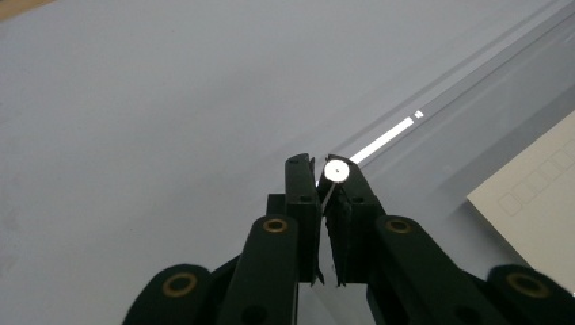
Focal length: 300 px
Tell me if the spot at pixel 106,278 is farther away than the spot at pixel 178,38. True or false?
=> false
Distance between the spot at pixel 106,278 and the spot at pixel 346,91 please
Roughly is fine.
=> 163 mm
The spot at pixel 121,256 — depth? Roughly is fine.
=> 141 mm
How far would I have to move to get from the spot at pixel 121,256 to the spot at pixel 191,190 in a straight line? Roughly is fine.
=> 45 mm
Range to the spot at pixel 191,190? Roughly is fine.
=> 155 mm
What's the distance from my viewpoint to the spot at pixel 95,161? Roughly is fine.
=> 164 mm
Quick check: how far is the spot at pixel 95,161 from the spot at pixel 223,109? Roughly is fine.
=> 77 mm
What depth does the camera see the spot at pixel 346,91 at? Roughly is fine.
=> 183 mm
